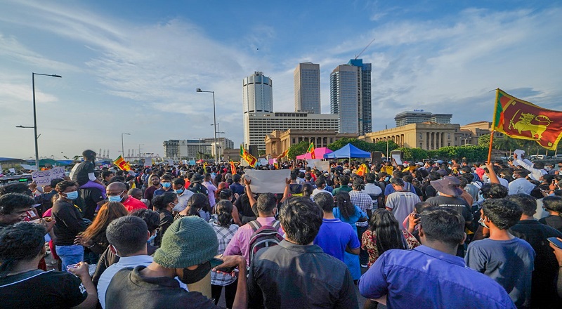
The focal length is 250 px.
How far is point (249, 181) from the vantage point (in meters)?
5.34

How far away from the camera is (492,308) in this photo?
140cm

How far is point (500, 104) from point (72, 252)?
8.68 meters

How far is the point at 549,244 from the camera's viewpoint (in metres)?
2.56

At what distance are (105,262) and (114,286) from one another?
1.21m

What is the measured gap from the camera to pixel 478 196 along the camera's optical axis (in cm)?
589

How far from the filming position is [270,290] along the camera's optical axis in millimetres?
1820

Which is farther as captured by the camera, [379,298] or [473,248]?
[473,248]

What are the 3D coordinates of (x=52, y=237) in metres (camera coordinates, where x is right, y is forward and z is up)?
(-3.30, 3.54, -1.19)

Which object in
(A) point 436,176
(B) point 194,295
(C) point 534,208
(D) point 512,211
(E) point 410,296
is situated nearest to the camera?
(B) point 194,295

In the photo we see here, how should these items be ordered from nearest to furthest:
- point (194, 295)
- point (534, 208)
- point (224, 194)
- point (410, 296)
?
1. point (194, 295)
2. point (410, 296)
3. point (534, 208)
4. point (224, 194)

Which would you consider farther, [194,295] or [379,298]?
[379,298]

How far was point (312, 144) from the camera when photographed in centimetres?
1633

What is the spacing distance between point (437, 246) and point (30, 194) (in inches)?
297

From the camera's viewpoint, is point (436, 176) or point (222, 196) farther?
point (436, 176)

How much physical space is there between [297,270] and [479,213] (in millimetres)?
4772

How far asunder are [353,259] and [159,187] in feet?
19.8

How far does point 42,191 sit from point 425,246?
10.2m

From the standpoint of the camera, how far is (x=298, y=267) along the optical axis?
5.73ft

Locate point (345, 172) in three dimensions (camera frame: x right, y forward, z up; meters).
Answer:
(2.79, 10.66, -0.78)

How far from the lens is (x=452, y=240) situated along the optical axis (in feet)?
5.60

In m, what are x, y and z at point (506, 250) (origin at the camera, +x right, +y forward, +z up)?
(2.10, 2.29, -0.90)

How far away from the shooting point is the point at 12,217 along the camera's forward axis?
9.55ft
